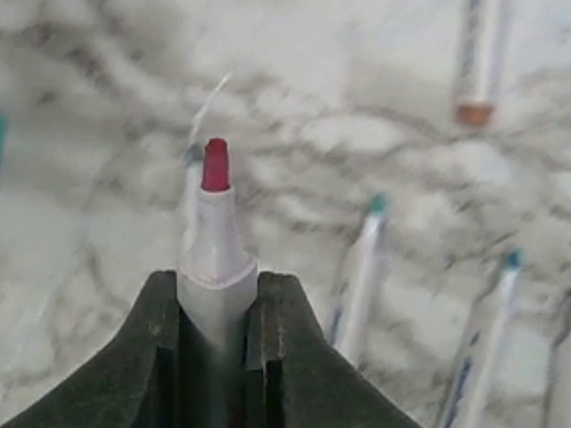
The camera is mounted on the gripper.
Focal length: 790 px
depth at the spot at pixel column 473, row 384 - 10.8 in
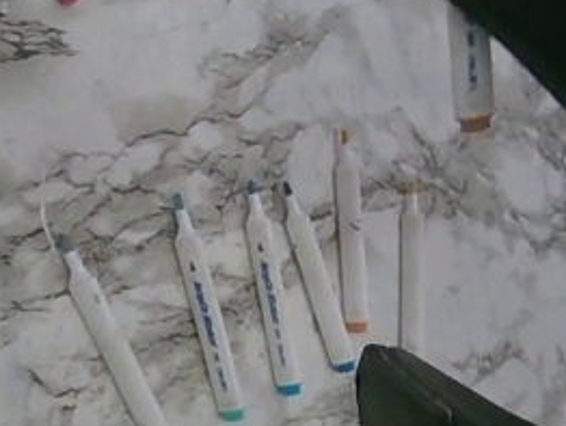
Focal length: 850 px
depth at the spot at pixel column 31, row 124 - 13.1 in
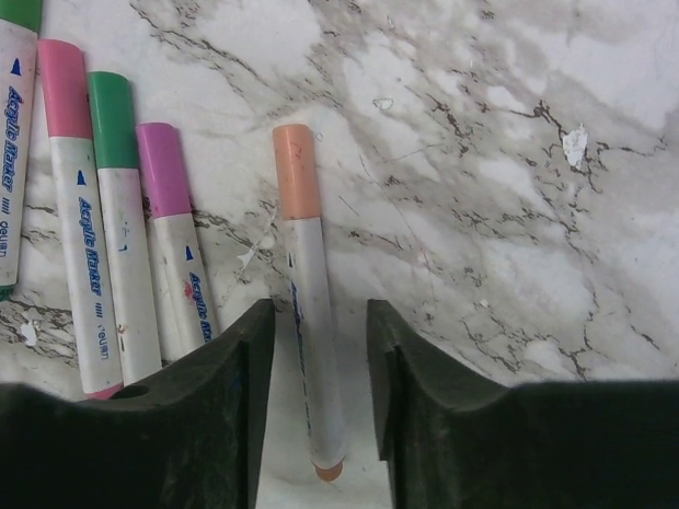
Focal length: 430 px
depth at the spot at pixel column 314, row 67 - 5.6 in
